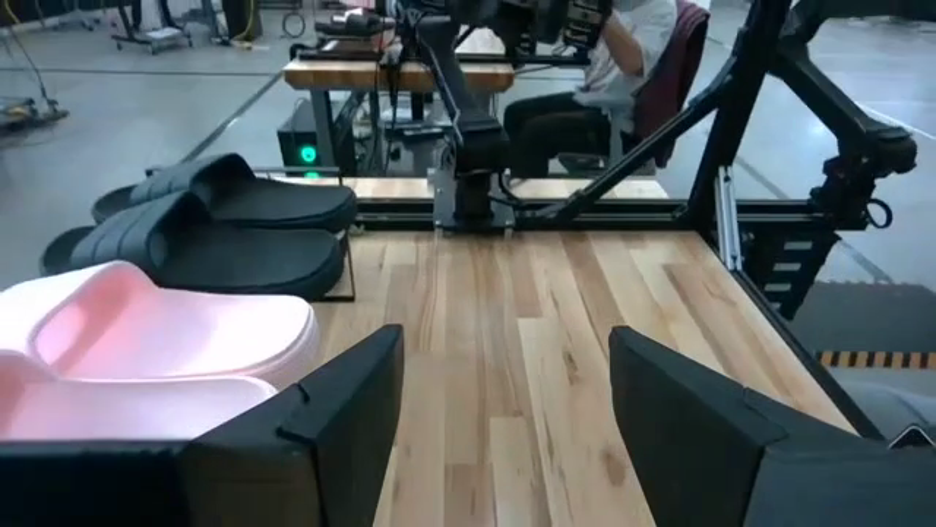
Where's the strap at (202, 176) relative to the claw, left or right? Left
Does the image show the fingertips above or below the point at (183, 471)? Above
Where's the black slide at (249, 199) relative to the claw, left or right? Left
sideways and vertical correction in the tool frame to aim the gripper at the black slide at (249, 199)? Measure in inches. Left 8.8 in, down 1.5 in
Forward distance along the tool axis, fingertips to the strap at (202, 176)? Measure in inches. Approx. 13.2 in
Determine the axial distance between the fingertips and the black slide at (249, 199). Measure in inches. Approx. 13.8 in
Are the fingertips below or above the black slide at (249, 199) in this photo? Below
